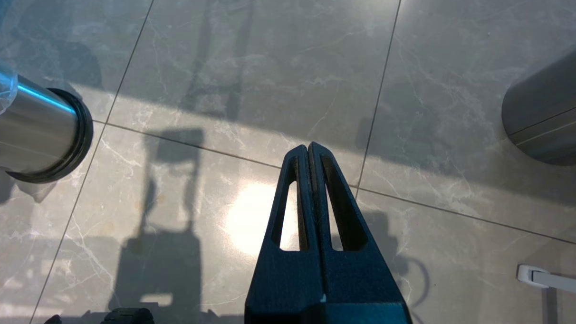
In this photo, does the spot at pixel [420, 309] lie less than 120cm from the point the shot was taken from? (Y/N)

Y.

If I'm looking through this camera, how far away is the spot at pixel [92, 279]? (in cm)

~63.7cm.

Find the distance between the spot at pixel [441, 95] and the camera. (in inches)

~26.9in.

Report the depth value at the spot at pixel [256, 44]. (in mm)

~730mm.

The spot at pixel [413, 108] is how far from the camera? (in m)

~0.681m.

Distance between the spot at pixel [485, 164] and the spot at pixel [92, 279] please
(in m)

~0.877m.

